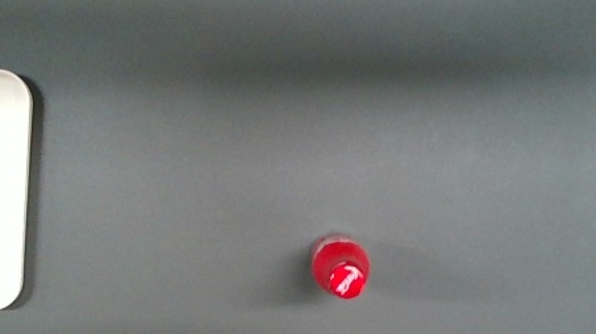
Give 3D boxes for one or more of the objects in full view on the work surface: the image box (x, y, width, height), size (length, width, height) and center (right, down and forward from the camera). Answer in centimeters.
red bottle: [312, 234, 58, 66], [5.0, 3.7, 19.0], [3.7, 8.8, 48.0] cm

